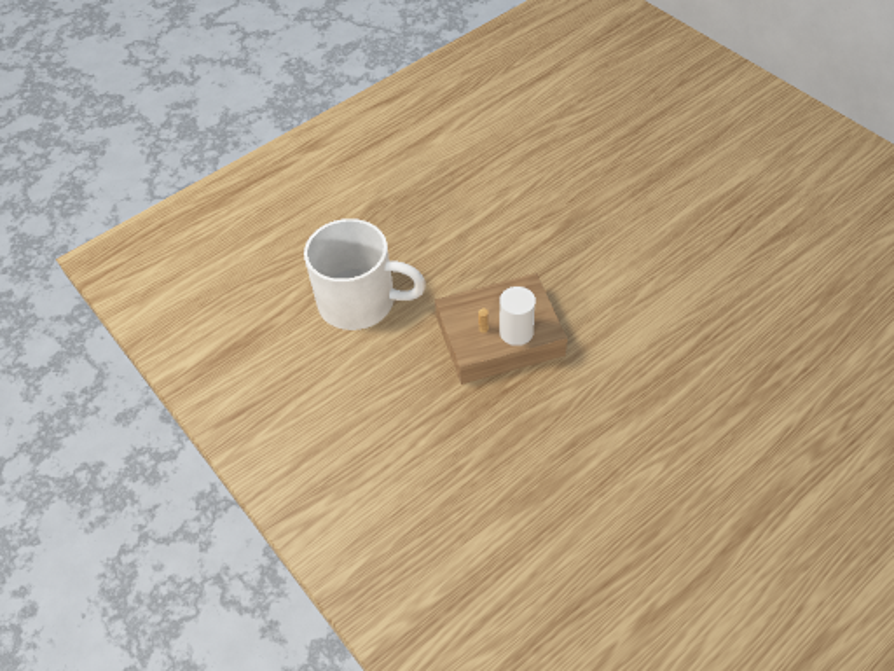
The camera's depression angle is 54°.
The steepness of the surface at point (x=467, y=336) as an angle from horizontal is 0°.
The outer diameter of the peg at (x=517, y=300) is 3.2 cm.
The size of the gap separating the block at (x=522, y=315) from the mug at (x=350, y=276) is 1.3 cm.
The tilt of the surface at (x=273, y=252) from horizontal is 0°.
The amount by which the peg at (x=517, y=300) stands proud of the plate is 4.8 cm.
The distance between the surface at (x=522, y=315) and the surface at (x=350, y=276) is 21.4 cm.
